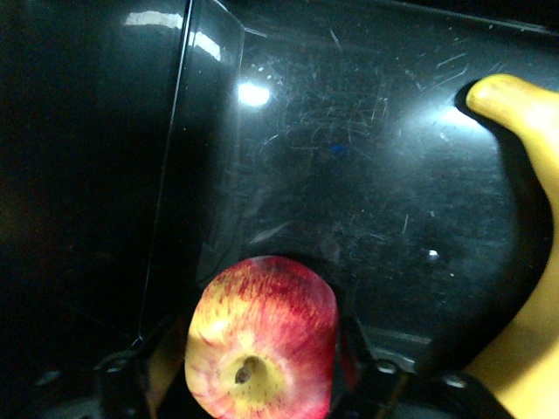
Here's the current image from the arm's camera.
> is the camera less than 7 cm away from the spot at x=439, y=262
No
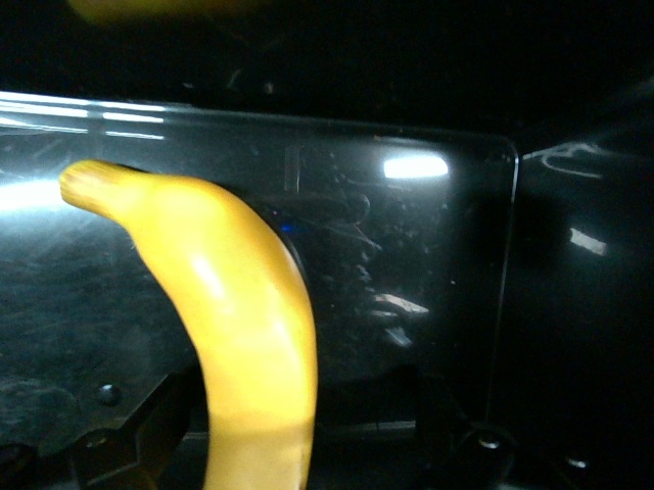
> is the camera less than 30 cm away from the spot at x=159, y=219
Yes
